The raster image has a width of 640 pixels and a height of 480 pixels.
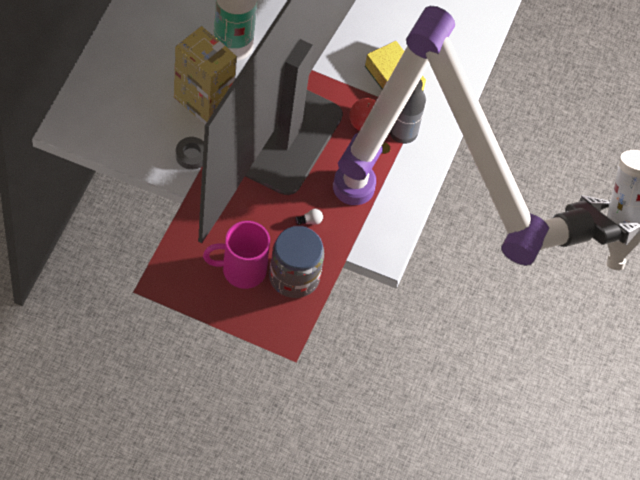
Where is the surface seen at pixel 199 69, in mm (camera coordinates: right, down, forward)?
(-213, -301, 3361)

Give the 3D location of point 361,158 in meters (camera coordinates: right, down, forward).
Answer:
(0.072, -0.142, 3.320)

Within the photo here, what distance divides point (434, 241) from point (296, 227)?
99.6 centimetres

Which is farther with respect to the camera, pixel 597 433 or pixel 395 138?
pixel 597 433

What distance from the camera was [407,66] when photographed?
9.951 feet

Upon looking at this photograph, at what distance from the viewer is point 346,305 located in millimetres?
4135

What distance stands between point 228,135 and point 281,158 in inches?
14.47

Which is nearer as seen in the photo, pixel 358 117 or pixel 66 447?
pixel 358 117

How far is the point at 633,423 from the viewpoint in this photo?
405.7cm

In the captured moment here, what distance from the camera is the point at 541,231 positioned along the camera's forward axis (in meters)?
2.98

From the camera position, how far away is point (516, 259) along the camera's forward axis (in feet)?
9.84

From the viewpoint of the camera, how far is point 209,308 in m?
3.31

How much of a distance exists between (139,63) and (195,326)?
0.74m

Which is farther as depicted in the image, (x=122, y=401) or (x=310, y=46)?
(x=122, y=401)

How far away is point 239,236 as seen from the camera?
3320 mm

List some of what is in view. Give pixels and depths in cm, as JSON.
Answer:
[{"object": "mug", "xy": [243, 254], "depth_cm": 336.7}, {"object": "monitor", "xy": [272, 111], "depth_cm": 333.1}]

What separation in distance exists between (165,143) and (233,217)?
19.6 cm

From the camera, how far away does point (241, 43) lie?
11.560ft
